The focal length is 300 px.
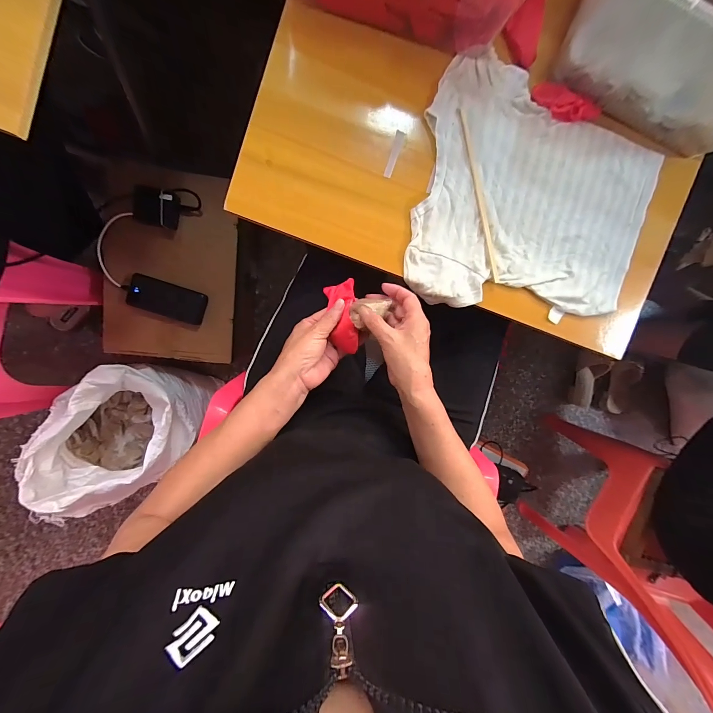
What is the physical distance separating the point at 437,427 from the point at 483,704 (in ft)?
0.74

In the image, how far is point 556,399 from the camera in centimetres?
98.7

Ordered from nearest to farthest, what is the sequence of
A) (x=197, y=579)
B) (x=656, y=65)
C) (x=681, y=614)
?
1. (x=197, y=579)
2. (x=656, y=65)
3. (x=681, y=614)

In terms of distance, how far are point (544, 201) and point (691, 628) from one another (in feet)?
3.29

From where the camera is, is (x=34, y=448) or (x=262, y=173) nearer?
(x=262, y=173)

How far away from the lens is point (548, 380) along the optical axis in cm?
97.8

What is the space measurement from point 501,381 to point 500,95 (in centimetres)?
76.2

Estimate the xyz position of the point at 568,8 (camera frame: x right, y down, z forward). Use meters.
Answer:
(0.275, -0.453, 0.391)

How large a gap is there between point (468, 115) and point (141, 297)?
70.6 centimetres

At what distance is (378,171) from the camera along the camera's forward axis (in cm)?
39.4

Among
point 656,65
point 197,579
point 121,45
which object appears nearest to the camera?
point 197,579

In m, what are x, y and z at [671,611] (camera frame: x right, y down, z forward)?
(0.742, 0.600, 0.708)

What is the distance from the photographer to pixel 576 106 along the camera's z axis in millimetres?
391

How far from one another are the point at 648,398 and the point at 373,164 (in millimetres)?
1239

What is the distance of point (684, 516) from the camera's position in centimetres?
61.2

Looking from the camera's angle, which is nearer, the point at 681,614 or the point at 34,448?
the point at 34,448

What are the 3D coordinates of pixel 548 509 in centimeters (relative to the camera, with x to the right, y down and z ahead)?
(64.8, 51.5, 101.5)

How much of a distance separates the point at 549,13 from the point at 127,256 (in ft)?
2.67

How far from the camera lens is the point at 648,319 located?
1003mm

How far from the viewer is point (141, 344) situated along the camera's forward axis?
2.250ft

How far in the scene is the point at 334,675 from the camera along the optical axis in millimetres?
135

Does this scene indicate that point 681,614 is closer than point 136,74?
No

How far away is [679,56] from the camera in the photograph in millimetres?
350
